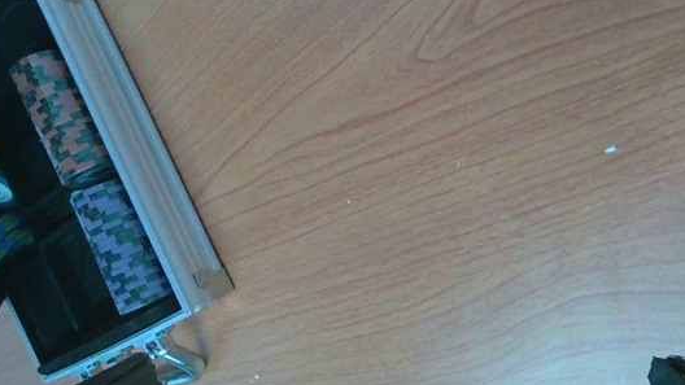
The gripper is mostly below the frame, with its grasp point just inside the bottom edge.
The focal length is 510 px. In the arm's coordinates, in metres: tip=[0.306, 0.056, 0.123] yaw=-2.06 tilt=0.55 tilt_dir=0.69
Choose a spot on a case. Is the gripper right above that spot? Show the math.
Case: at (55, 284)
Going straight down, the gripper lands at: (558, 229)
Gap right in the picture ≈ -0.343 m
Gap up in the picture ≈ -0.090 m
Picture right, in the arm's axes = (cos(yaw), sin(yaw)) = (cos(-2.06), sin(-2.06)) = (-0.470, -0.883)
Picture up, in the arm's axes = (-sin(yaw), cos(yaw)) = (0.883, -0.470)
Move = gap right · picture right + gap up · picture up = -0.343 · (-0.470, -0.883) + (-0.090) · (0.883, -0.470) = (0.082, 0.345) m
Goal = tip + move = (0.306, 0.056) + (0.082, 0.345) = (0.388, 0.401) m
Length of the move = √(0.082² + 0.345²) = 0.355 m
Lined up (within 0.02 m)? 0.355 ≥ 0.02, so no
